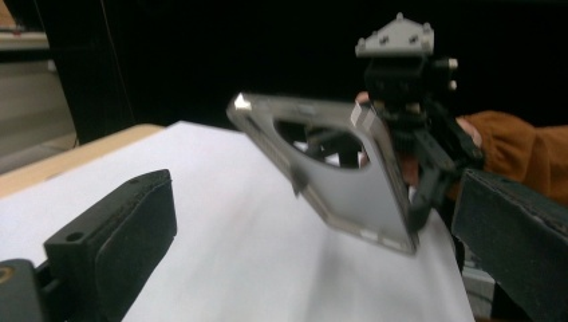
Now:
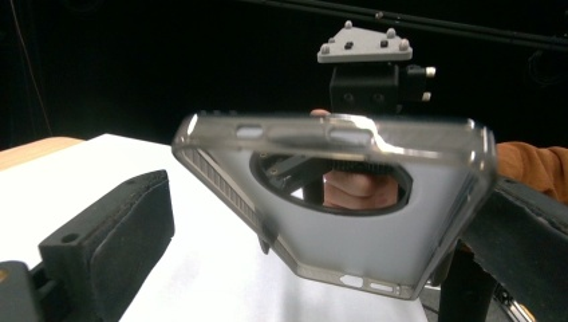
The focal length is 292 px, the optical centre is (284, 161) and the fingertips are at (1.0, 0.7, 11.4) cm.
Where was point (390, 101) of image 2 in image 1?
[414, 89]
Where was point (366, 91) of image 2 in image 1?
[394, 81]
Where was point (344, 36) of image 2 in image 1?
[387, 30]
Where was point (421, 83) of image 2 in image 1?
[445, 74]
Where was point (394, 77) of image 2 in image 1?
[418, 68]
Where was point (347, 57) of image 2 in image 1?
[379, 52]
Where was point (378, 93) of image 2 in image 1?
[403, 82]
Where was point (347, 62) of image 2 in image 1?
[379, 56]
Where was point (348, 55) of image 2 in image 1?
[380, 51]
